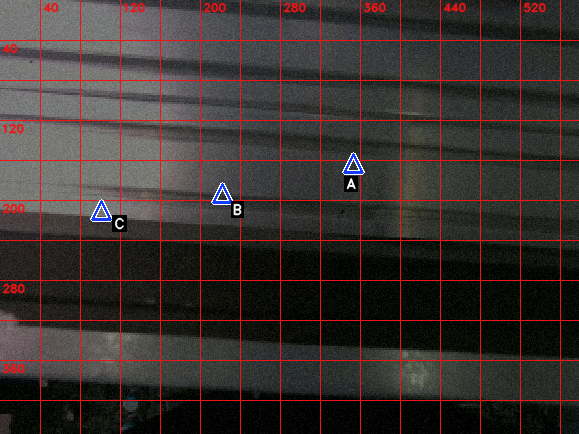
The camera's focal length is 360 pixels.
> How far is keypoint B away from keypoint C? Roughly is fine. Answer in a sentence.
The vector from keypoint B to keypoint C has a length of 75 mm.
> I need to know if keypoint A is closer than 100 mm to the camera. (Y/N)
N.
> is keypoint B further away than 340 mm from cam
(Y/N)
N.
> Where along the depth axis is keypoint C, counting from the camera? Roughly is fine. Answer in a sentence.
The camera sees keypoint C at a depth of 219 mm.
